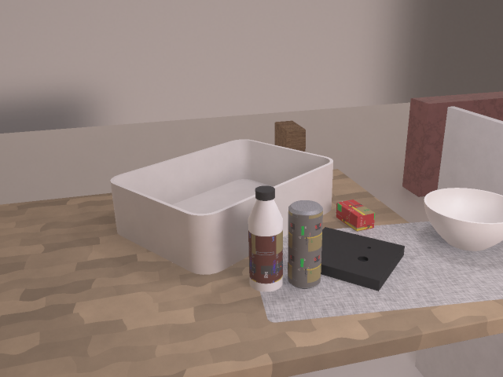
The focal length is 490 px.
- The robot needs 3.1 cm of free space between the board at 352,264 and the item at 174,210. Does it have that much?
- yep
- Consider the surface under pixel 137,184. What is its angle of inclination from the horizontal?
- approximately 90°
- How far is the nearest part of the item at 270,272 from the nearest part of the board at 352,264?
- approximately 4.3 cm
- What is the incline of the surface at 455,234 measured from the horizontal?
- approximately 61°
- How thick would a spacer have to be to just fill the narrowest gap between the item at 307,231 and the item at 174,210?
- approximately 9.9 cm
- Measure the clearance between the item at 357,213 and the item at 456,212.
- approximately 9.4 cm
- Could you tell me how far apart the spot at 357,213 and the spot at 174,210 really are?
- approximately 36.7 cm
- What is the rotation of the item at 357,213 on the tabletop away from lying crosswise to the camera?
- approximately 68°
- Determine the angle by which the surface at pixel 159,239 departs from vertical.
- approximately 0°
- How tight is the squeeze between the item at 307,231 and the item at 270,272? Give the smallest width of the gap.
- approximately 0.8 cm
